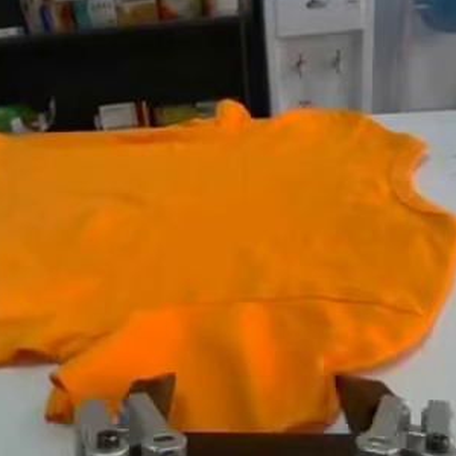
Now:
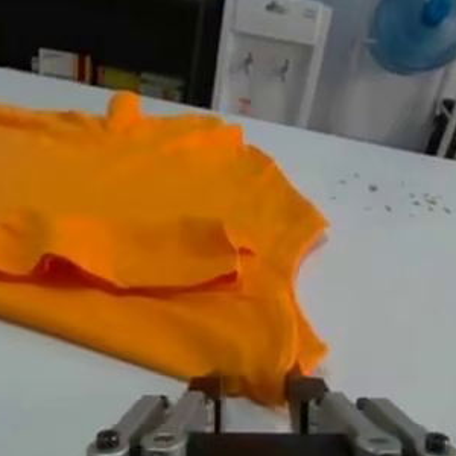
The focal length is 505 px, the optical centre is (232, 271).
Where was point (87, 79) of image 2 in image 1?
[147, 123]
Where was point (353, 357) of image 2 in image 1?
out of view
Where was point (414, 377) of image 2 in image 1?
out of view
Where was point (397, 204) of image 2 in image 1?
out of view
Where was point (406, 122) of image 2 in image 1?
out of view
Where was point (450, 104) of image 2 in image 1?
out of view
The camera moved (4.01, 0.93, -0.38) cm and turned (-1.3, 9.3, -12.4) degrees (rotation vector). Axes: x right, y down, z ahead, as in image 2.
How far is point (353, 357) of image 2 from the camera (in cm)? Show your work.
In image 1: out of view, so can't triangulate
Depth by eye: about 26.9 cm
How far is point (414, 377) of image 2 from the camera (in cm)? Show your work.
In image 1: out of view, so can't triangulate
Depth by eye: about 26.3 cm
